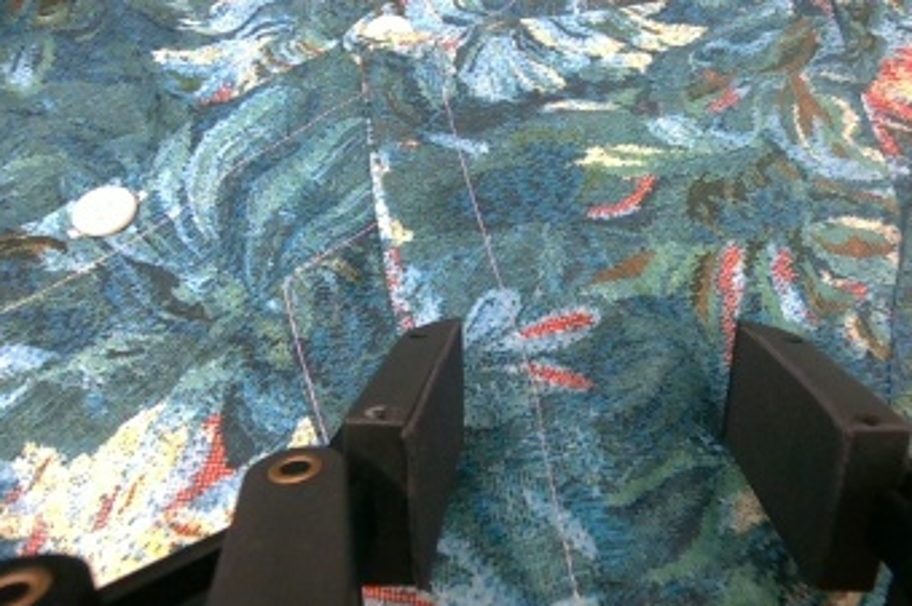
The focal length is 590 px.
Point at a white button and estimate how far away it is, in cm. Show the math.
Location: (103, 210)
Endpoints: (68, 211), (135, 211)
Size in pixels = 135 - 68 = 67 px
Physical size ~ 1.4 cm
Depth = focal length * physical size / size in pixels = 590 * 1.4 / 67 = 12.3 cm
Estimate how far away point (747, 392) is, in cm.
8.6
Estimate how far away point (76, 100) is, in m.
0.135
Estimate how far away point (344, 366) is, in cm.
9.6
